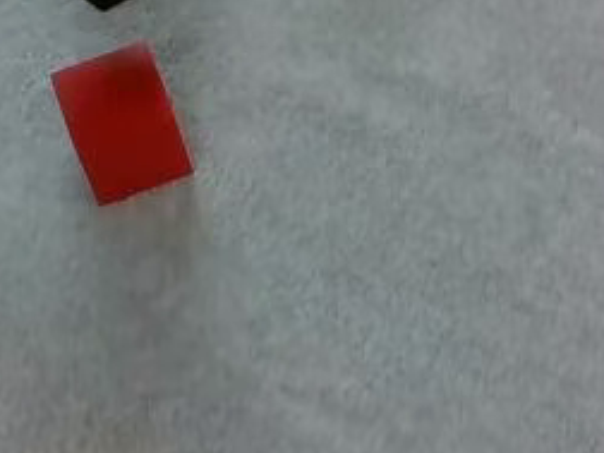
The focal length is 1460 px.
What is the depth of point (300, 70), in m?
0.591
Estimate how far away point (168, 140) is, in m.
0.549
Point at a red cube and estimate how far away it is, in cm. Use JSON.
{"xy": [123, 123], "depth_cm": 54.2}
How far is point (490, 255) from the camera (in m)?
0.517
